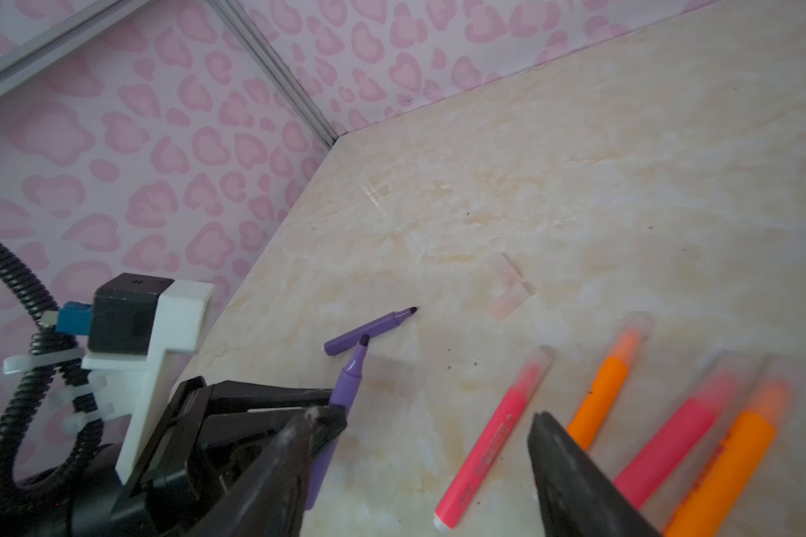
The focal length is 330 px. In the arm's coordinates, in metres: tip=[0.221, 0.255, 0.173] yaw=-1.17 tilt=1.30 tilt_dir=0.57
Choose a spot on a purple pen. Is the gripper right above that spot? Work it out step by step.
Purple pen: pixel (390, 321)
Spot straight below the gripper: (558, 515)
Error right in the image ≈ -0.122 m
Error up in the image ≈ 0.160 m
Image right, in the arm's axes = (cos(yaw), sin(yaw)) = (cos(-1.17), sin(-1.17)) = (0.390, -0.921)
Image up, in the arm's axes = (-sin(yaw), cos(yaw)) = (0.921, 0.390)
Move = error right * image right + error up * image up = -0.122 * (0.390, -0.921) + 0.160 * (0.921, 0.390) = (0.100, 0.175) m
Target = tip + move = (0.221, 0.255) + (0.100, 0.175) = (0.321, 0.430) m
Distance to move = sqrt(0.100^2 + 0.175^2) = 0.202 m
Lined up (within 0.02 m)? 0.202 >= 0.02, so no
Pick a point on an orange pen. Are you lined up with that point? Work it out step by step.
Orange pen: pixel (708, 503)
Spot straight below the gripper: (558, 515)
Error right in the image ≈ 0.076 m
Error up in the image ≈ -0.003 m
Image right, in the arm's axes = (cos(yaw), sin(yaw)) = (cos(-1.17), sin(-1.17)) = (0.390, -0.921)
Image up, in the arm's axes = (-sin(yaw), cos(yaw)) = (0.921, 0.390)
Move = error right * image right + error up * image up = 0.076 * (0.390, -0.921) + (-0.003) * (0.921, 0.390) = (0.027, -0.071) m
Target = tip + move = (0.221, 0.255) + (0.027, -0.071) = (0.248, 0.184) m
Distance to move = sqrt(0.027^2 + (-0.071)^2) = 0.076 m
Lined up (within 0.02 m)? 0.076 >= 0.02, so no
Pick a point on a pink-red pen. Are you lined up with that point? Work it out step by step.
Pink-red pen: pixel (458, 497)
Spot straight below the gripper: (558, 515)
Error right in the image ≈ -0.059 m
Error up in the image ≈ 0.012 m
Image right, in the arm's axes = (cos(yaw), sin(yaw)) = (cos(-1.17), sin(-1.17)) = (0.390, -0.921)
Image up, in the arm's axes = (-sin(yaw), cos(yaw)) = (0.921, 0.390)
Move = error right * image right + error up * image up = -0.059 * (0.390, -0.921) + 0.012 * (0.921, 0.390) = (-0.012, 0.059) m
Target = tip + move = (0.221, 0.255) + (-0.012, 0.059) = (0.209, 0.314) m
Distance to move = sqrt((-0.012)^2 + 0.059^2) = 0.060 m
Lined up (within 0.02 m)? 0.060 >= 0.02, so no
